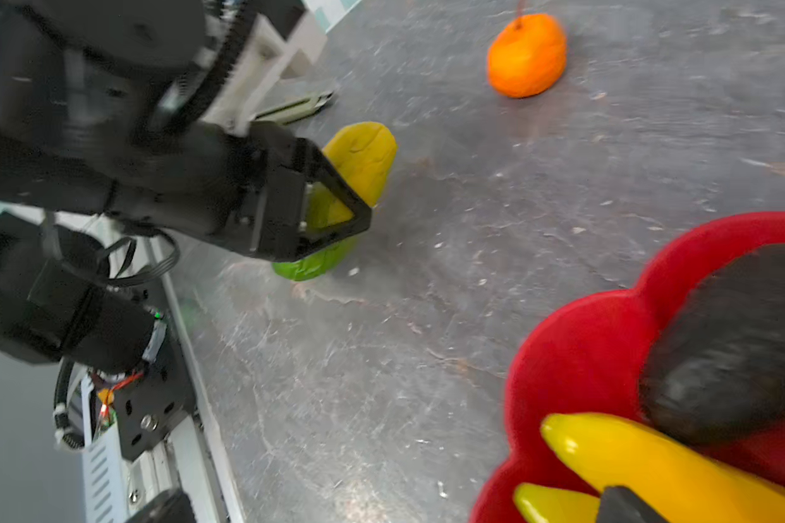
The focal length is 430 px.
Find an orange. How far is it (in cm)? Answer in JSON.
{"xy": [526, 60], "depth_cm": 32.1}
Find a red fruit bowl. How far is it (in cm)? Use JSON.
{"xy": [577, 365], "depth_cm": 20.2}
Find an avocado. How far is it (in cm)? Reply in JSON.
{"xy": [783, 326], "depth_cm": 15.3}
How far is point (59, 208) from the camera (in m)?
0.177
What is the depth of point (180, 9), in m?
0.144
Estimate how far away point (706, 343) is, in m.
0.164
